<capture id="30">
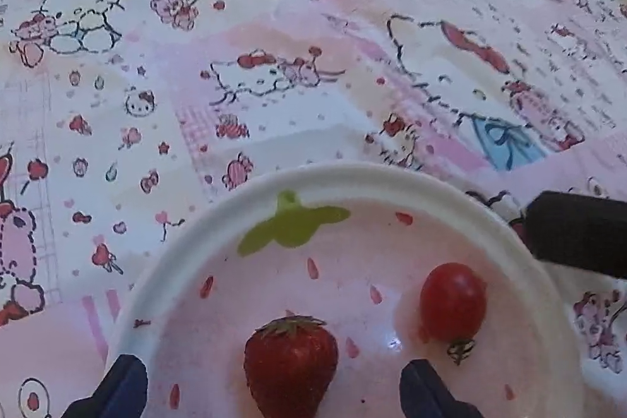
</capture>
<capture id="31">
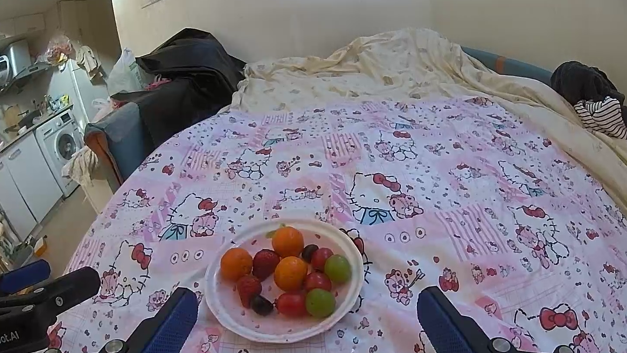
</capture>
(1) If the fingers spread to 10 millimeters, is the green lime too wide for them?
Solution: yes
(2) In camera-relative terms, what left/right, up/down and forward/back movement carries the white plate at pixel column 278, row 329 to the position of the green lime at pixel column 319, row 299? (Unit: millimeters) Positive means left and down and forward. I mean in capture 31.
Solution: (-45, -36, 2)
